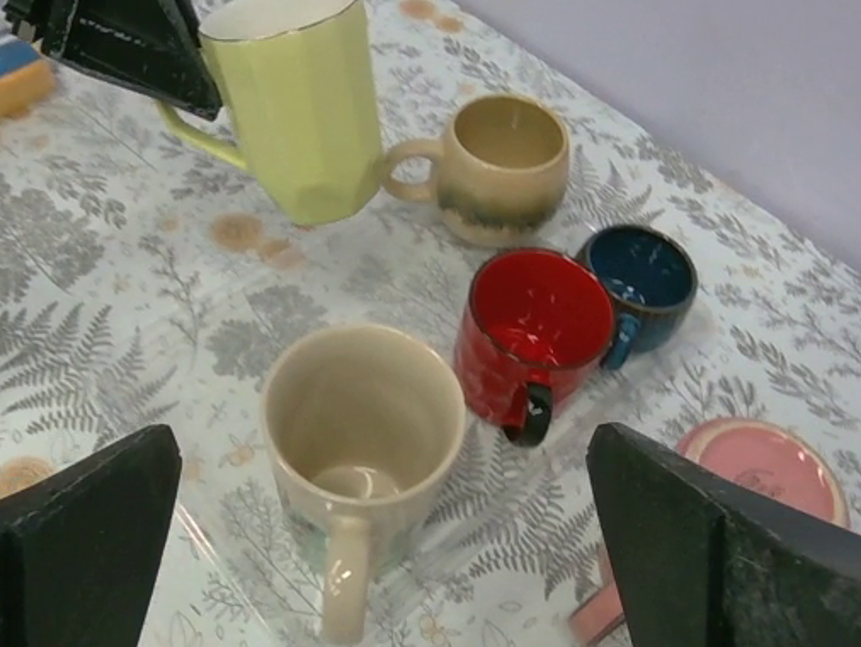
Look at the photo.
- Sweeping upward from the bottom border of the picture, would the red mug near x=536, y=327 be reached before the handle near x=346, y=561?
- no
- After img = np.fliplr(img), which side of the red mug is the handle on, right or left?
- right
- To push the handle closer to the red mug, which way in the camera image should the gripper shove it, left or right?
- right
